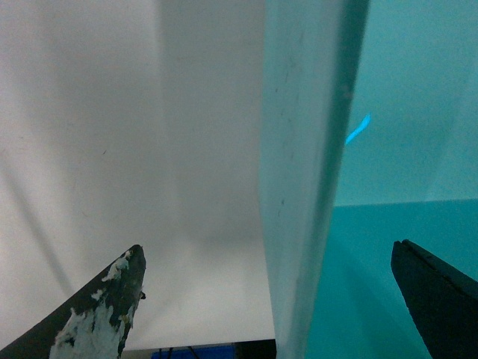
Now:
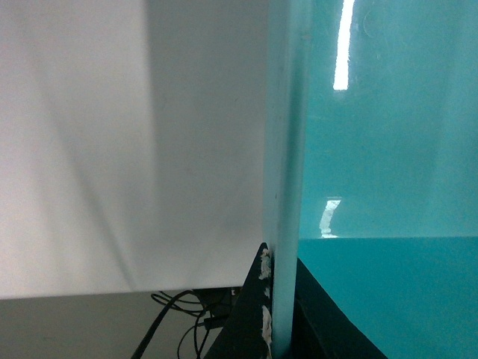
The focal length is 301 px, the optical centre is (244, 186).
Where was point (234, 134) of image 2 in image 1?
[110, 181]
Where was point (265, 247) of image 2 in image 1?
on the gripper
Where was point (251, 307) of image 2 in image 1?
on the gripper
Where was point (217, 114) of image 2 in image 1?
[82, 153]
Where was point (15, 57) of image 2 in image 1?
out of view
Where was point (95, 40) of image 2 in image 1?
out of view
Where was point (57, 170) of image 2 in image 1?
out of view
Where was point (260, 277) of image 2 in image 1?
on the gripper
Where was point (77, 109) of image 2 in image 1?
out of view
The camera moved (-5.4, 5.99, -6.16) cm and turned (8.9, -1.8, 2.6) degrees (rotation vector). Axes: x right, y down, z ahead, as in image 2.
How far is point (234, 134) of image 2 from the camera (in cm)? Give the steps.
Same point in image 1: (110, 181)
Lens distortion: small
Corrected for the turn = (110, 181) rotated by (-8.9, 1.8, -2.6) degrees = (121, 234)
Shift in x = 121 − 234 = -113 px
Pixels from centre = 121 − 244 = -123 px
Depth = (focal length × move right − pixels from centre × move ahead) / shift = (301 × (-5.4) − (-123) × (-6.16)) / (-113) = (-1625.4 − 757.68) / (-113) = -2383.08 / (-113) = 21.1 cm
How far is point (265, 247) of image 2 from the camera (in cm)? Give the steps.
Same point in image 1: it moves with the camera, so can't triangulate
Depth by eye ≈ 9.2 cm
